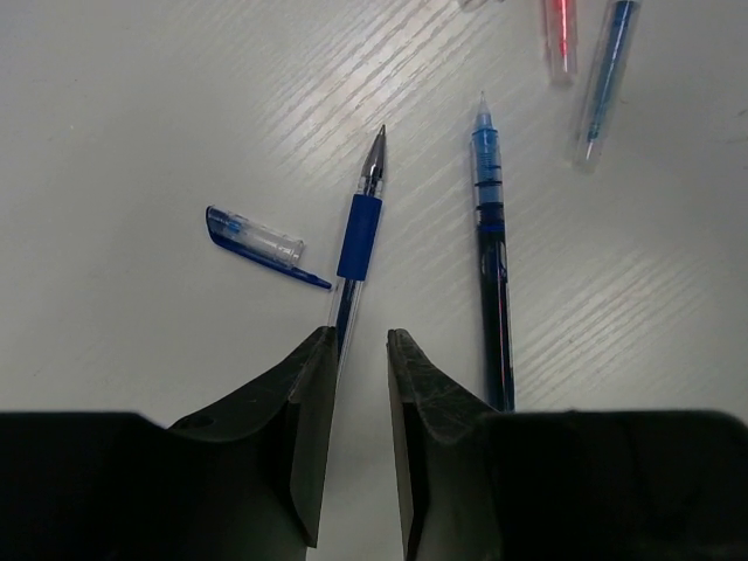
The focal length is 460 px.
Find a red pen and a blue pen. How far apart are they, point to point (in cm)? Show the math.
Red pen: at (559, 59), depth ≈ 15.8 cm
Blue pen: at (603, 70), depth ≈ 15.8 cm
Gap across the image ≈ 1.6 cm
Depth gap = 15.8 − 15.8 = 0.0 cm
Distance = √(gap across the image² + depth gap²) = √(1.6² + 0.0²) = 1.6 cm
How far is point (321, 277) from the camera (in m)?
0.17
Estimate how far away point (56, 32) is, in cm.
16.4
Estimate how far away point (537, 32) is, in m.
0.16
